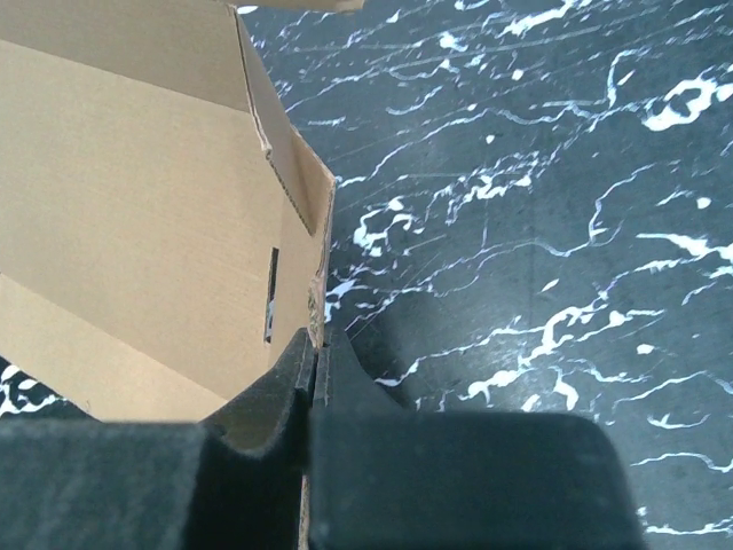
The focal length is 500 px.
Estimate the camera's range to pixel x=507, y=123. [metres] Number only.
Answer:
0.326
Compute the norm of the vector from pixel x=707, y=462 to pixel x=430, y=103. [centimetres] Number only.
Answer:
26.3
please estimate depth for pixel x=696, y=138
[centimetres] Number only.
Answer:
29.7
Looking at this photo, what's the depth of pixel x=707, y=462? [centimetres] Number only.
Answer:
25.7
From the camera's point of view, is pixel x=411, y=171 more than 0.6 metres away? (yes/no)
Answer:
no
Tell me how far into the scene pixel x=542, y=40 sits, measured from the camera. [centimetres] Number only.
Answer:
33.5
